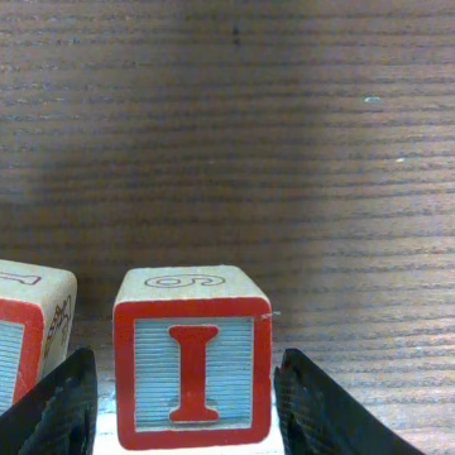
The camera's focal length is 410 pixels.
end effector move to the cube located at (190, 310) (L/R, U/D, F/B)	right by 2 mm / up by 25 mm / back by 9 mm
